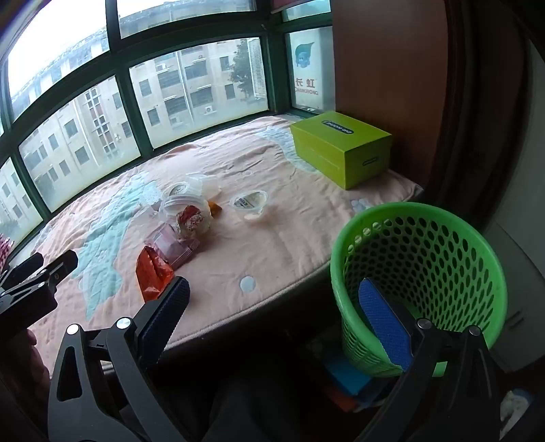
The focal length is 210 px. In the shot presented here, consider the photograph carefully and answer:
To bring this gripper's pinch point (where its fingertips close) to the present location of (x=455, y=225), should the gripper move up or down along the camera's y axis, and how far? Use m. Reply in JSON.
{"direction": "up", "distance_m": 0.026}

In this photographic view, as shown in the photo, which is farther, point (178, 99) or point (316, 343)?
point (178, 99)

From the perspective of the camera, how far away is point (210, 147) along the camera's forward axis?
67.4 cm

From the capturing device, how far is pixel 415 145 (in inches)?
13.82

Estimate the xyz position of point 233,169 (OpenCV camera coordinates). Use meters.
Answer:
(-0.105, -0.129, 0.522)

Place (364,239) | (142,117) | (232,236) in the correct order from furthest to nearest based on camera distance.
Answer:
(142,117)
(232,236)
(364,239)

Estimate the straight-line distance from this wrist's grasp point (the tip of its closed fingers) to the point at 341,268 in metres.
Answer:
0.127

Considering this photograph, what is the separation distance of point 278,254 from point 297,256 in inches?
1.17

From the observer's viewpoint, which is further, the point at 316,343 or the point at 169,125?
the point at 169,125

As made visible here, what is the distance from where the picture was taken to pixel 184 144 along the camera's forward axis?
28.21 inches

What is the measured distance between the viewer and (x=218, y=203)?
1.384ft

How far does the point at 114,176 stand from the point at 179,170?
375mm

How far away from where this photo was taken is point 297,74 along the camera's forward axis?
0.978m

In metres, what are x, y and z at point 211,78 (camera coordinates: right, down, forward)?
(-0.257, -0.583, 0.693)

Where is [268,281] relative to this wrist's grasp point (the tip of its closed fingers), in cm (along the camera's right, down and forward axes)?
(-0.9, 4.6, 14.6)

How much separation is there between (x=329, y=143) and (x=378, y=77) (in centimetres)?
20.9

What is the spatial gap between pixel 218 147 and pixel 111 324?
601mm

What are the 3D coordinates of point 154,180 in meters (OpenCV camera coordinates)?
(-0.364, -0.118, 0.557)

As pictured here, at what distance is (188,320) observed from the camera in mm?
239

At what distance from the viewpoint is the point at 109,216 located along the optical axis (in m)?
0.461

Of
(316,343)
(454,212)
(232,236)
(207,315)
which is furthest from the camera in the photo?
(454,212)

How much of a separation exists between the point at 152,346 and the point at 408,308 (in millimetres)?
486

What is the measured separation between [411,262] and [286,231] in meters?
0.256

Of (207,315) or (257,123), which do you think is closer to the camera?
(207,315)

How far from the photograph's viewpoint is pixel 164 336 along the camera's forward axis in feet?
0.243

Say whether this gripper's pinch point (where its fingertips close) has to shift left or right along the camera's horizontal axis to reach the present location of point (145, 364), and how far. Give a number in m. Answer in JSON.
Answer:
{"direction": "left", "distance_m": 0.050}

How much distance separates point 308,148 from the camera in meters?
0.458
